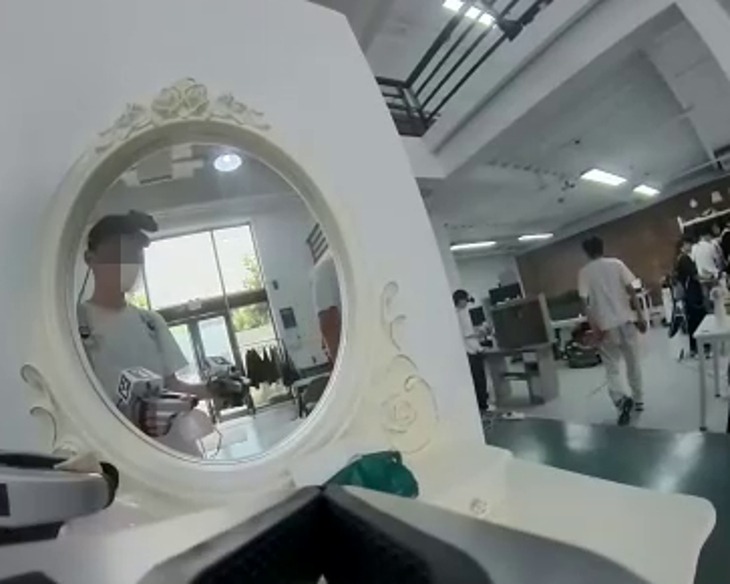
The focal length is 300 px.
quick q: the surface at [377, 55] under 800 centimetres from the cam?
yes
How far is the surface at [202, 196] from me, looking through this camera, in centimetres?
Looks like 46.4 centimetres.
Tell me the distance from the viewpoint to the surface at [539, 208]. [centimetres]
Estimated at 441.2 centimetres.
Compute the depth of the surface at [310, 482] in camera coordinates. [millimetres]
The camera is 315 millimetres from the surface at [310, 482].
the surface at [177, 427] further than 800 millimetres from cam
no
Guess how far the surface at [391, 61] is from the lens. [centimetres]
Depth: 331.9 centimetres.
